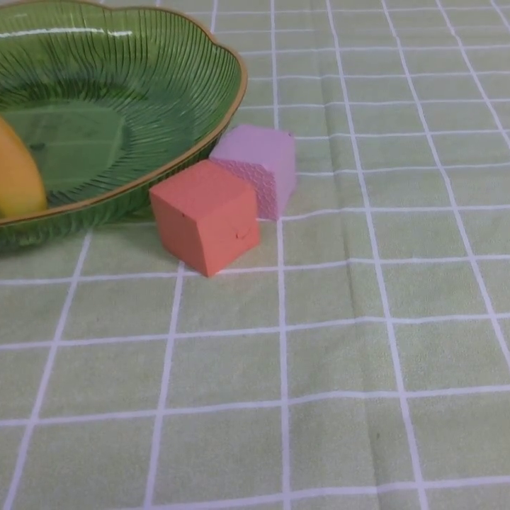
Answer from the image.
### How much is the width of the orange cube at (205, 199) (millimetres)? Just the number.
57

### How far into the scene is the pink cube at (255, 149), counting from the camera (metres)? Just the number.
0.347

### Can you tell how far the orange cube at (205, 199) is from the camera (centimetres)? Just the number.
31.5

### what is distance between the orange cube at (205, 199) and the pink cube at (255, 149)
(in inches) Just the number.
1.9

